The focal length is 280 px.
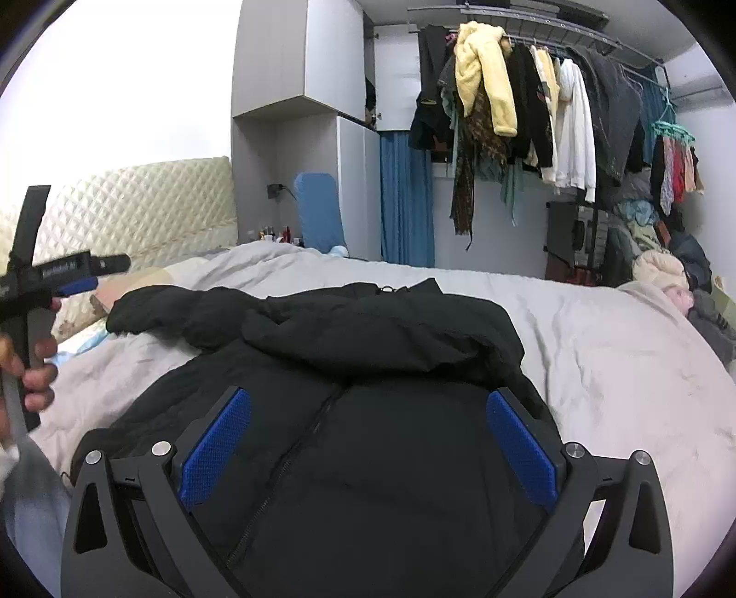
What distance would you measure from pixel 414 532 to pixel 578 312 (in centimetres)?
65.8

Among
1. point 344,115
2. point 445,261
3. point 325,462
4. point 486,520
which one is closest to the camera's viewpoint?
point 486,520

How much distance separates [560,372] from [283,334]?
442 millimetres

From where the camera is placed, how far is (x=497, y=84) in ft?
2.731

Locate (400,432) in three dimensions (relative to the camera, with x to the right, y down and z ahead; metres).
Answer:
(0.035, 0.125, 0.263)

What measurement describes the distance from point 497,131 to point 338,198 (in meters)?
0.915

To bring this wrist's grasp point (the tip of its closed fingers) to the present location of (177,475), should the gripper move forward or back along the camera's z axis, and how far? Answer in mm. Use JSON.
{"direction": "back", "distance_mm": 72}

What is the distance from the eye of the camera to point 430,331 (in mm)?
339

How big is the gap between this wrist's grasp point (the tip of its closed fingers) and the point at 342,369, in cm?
22.8

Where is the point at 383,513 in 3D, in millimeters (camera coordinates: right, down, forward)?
(14, 158, 175)

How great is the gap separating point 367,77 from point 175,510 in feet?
8.077

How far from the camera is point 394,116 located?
1775mm

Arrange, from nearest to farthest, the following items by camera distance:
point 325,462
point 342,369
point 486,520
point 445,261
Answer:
point 486,520, point 325,462, point 342,369, point 445,261

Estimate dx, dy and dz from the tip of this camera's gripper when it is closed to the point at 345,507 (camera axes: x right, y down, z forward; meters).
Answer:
(-0.016, 0.117, 0.049)

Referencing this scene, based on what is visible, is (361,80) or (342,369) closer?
(342,369)

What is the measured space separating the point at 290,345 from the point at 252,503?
0.228m

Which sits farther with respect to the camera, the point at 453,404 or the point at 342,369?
the point at 342,369

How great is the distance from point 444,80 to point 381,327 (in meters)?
1.366

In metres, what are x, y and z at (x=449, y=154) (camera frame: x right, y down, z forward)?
(0.636, -1.164, 1.862)

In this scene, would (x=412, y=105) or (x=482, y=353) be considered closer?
(x=482, y=353)

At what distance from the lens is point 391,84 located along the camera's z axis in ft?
5.437

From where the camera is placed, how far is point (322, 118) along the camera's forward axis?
1.313 metres

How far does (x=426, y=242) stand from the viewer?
2.184 meters

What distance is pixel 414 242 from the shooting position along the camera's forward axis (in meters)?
2.194

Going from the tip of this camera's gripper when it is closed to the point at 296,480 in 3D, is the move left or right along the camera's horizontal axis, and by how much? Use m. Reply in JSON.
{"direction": "left", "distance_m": 0.058}

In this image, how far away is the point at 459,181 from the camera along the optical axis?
1305mm

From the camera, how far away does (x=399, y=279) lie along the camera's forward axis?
0.841 metres
